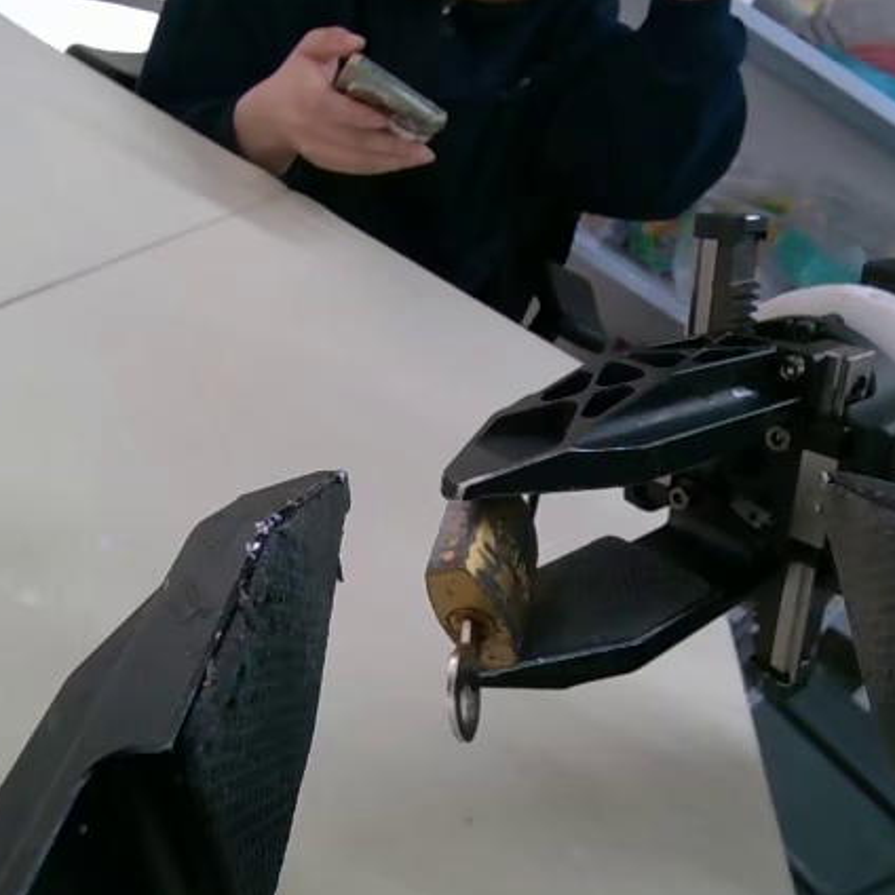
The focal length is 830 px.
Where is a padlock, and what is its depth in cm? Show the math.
Pixel: (484, 568)
Edges: (481, 501), (481, 668)
Size in the image = 668 - 501 = 167 px
Actual size ≈ 2.5 cm
Distance = focal length * actual size / size in the image = 830 * 2.5 / 167 = 12.4 cm
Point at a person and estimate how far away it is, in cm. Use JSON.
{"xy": [465, 77], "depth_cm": 79.4}
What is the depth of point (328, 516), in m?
0.102
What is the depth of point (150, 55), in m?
0.791
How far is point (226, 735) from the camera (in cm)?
6.5
